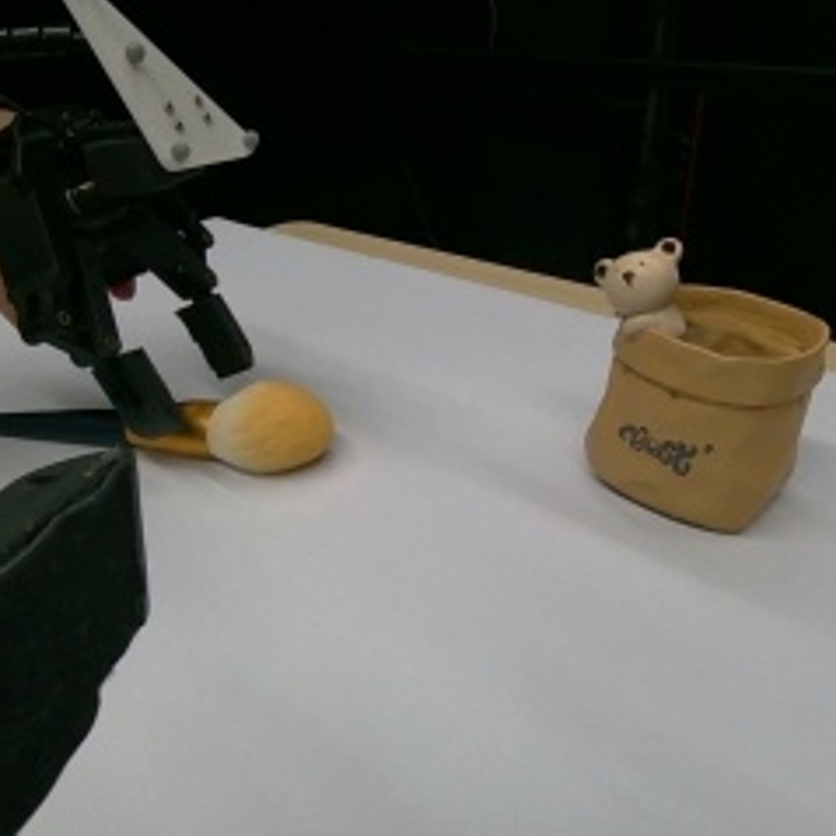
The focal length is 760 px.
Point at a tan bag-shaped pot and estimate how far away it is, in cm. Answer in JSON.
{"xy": [697, 424], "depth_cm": 28.1}
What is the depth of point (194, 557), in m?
0.294
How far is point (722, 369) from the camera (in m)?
0.268
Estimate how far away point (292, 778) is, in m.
0.210
